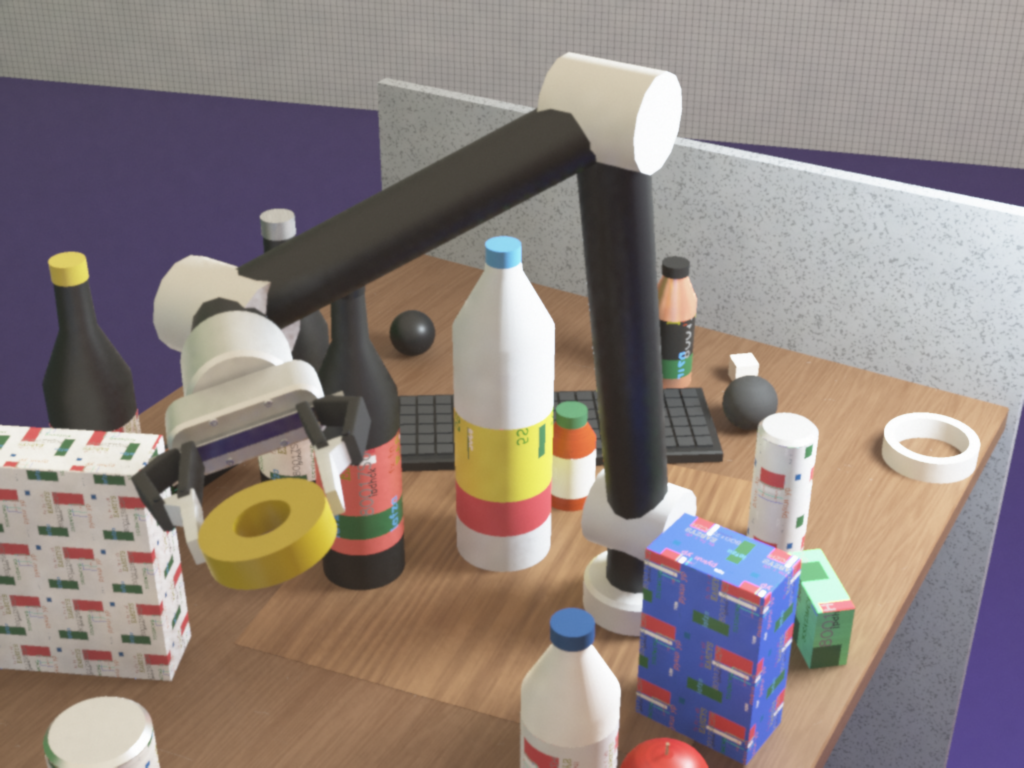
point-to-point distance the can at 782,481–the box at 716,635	25 cm
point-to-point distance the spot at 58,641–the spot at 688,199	86 cm
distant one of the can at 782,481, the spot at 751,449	the spot at 751,449
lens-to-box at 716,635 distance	111 cm
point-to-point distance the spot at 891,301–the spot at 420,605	65 cm
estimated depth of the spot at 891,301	162 cm
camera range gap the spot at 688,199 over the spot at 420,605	38 cm
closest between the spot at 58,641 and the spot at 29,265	the spot at 58,641
